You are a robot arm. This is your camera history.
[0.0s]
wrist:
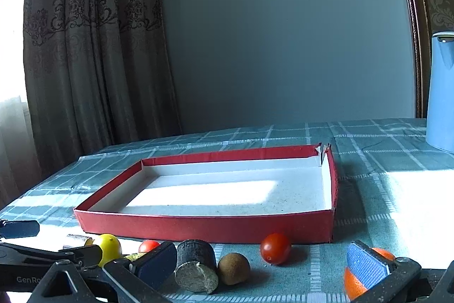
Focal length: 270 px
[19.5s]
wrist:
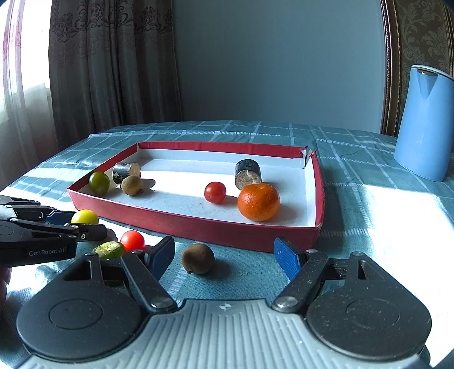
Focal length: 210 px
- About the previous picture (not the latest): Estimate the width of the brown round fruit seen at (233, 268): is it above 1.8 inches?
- nope
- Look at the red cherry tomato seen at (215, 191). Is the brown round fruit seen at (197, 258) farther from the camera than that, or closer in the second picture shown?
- closer
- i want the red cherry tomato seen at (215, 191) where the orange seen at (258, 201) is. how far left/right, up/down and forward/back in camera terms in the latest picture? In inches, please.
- right: 1.8 inches, then down: 0.4 inches, then back: 1.6 inches
